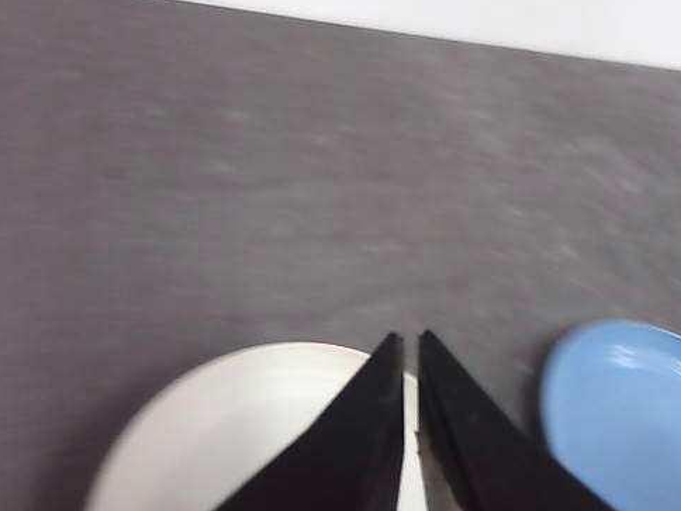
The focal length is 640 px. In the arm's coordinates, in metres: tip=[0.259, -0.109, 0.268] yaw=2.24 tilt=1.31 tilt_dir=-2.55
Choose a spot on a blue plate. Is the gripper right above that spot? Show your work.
Blue plate: pixel (662, 428)
Where the gripper would land: below the picture
Gap right in the picture ≈ 0.247 m
Gap up in the picture ≈ 0.182 m
Picture right, in the arm's axes = (cos(yaw), sin(yaw)) = (cos(2.24), sin(2.24)) = (-0.620, 0.784)
Picture up, in the arm's axes = (-sin(yaw), cos(yaw)) = (-0.784, -0.620)
Move = gap right × picture right + gap up × picture up = 0.247 × (-0.620, 0.784) + 0.182 × (-0.784, -0.620) = (-0.296, 0.081) m
New position = tip + move = (0.259, -0.109) + (-0.296, 0.081) = (-0.037, -0.028) m
Length of the move = √((-0.296)² + 0.081²) = 0.307 m
Lined up (within 0.02 m)? 0.307 ≥ 0.02, so no
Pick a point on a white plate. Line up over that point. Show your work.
White plate: pixel (221, 421)
Where the gripper would land: below the picture
Gap right in the picture ≈ -0.042 m
Gap up in the picture ≈ 0.132 m
Picture right, in the arm's axes = (cos(yaw), sin(yaw)) = (cos(2.24), sin(2.24)) = (-0.620, 0.784)
Picture up, in the arm's axes = (-sin(yaw), cos(yaw)) = (-0.784, -0.620)
Move = gap right × picture right + gap up × picture up = -0.042 × (-0.620, 0.784) + 0.132 × (-0.784, -0.620) = (-0.077, -0.115) m
New position = tip + move = (0.259, -0.109) + (-0.077, -0.115) = (0.182, -0.224) m
Length of the move = √((-0.077)² + (-0.115)²) = 0.138 m
Lined up before the move (within 0.02 m)? 0.138 ≥ 0.02, so no
